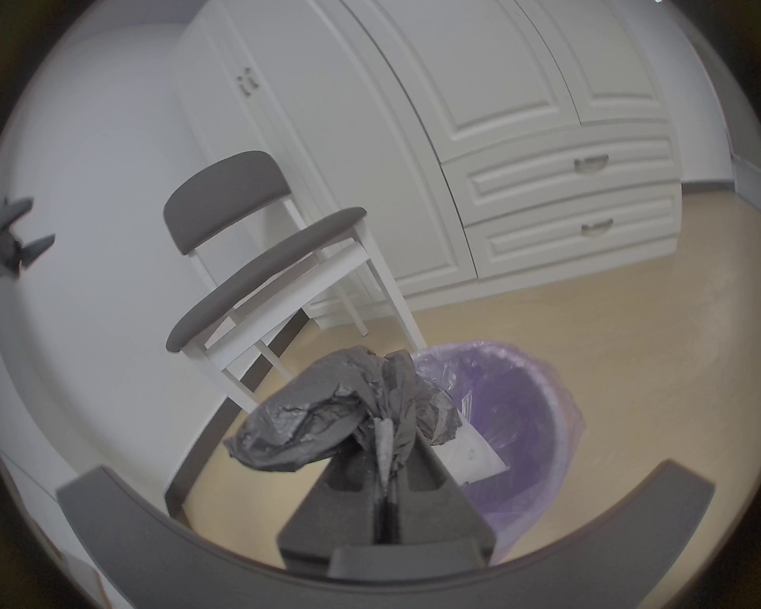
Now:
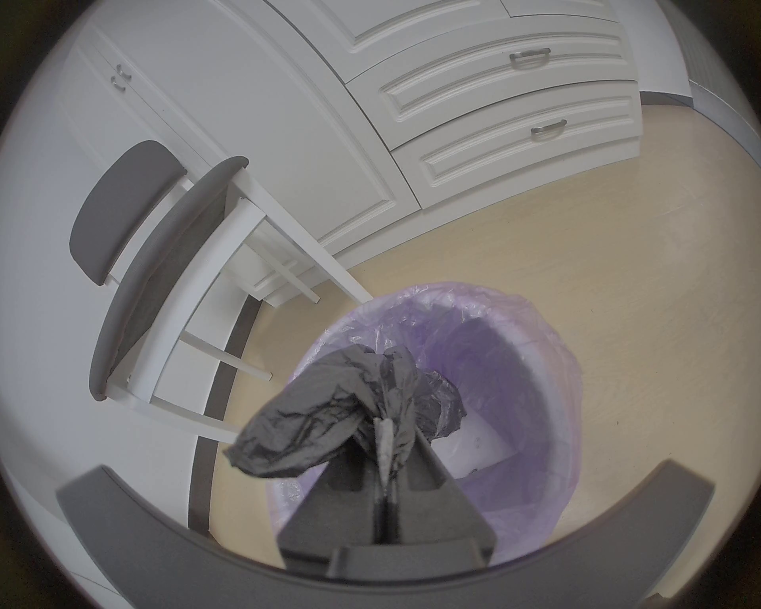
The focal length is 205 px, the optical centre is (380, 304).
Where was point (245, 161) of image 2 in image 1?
[364, 212]
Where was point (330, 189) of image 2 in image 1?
[406, 244]
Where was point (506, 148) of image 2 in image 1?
[558, 239]
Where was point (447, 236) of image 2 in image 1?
[495, 306]
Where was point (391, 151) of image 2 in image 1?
[464, 227]
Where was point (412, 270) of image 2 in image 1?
[459, 329]
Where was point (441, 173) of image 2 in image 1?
[501, 251]
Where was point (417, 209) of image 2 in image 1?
[474, 277]
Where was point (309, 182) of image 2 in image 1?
[391, 234]
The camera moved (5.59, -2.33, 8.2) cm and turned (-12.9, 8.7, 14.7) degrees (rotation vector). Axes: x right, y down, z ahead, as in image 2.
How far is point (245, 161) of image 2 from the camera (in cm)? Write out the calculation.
In image 1: (364, 212)
Lens distortion: too large to triangulate
Depth by eye ≈ 20.8 cm
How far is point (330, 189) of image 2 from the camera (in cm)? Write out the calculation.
In image 1: (406, 244)
Lens distortion: too large to triangulate
Depth by eye ≈ 49.6 cm
